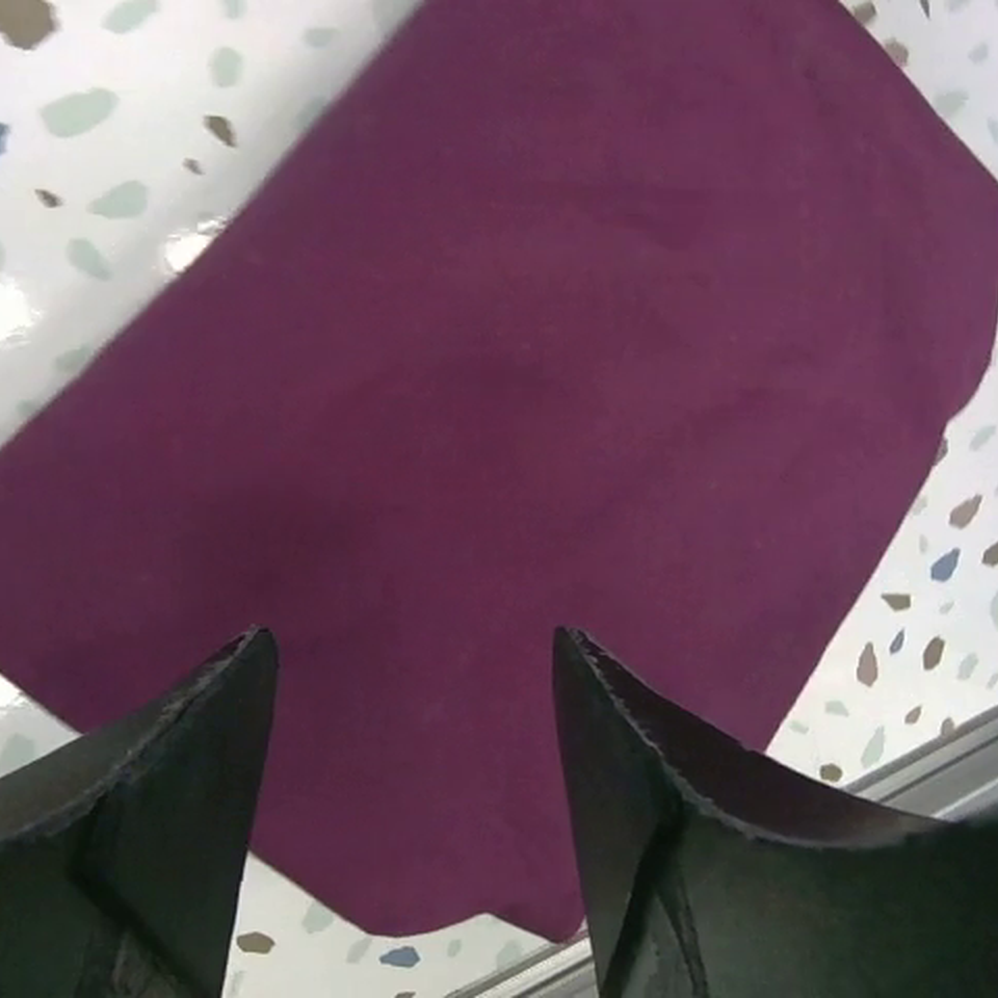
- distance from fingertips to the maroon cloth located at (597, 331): 167 millimeters
